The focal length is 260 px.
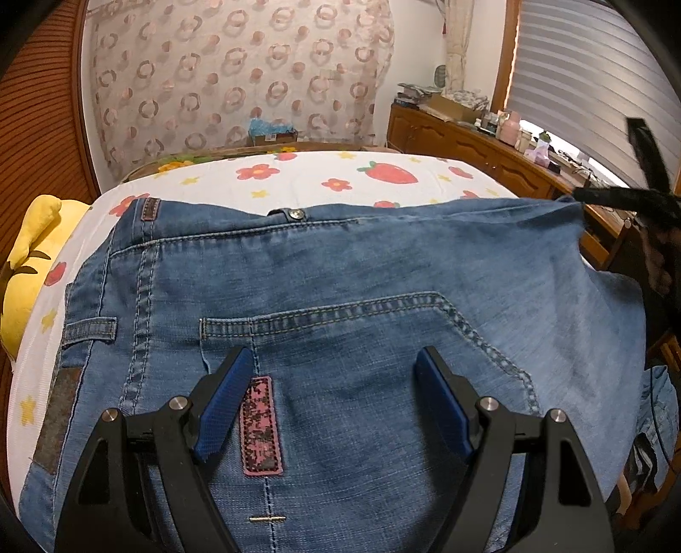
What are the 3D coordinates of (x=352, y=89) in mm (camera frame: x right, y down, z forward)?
(143, -1488, 1584)

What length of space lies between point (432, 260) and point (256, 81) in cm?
192.0

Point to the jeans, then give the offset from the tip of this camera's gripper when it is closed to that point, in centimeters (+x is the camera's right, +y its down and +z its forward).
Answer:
[340,276], offset (0.4, -4.0, 1.0)

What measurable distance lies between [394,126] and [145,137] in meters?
1.943

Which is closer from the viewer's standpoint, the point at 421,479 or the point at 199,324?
the point at 421,479

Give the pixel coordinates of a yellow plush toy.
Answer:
[30, 255]

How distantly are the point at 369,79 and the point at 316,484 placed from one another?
7.324 ft

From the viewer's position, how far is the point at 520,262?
18.7 centimetres

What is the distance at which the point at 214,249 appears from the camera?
0.452ft

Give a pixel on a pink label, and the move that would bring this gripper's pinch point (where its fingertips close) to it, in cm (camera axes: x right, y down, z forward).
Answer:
(260, 425), offset (-2.8, 2.0, -4.0)

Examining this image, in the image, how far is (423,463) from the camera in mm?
81

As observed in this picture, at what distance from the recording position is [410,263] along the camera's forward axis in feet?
0.508

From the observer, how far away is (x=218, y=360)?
106 millimetres

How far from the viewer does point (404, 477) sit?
0.078 meters

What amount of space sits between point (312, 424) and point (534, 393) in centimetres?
11.9

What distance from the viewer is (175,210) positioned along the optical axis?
0.140m

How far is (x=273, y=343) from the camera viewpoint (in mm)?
114

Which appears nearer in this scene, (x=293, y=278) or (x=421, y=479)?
(x=421, y=479)

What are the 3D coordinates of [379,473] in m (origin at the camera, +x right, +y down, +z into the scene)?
(0.017, 0.070, 0.079)

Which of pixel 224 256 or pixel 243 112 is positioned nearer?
pixel 224 256
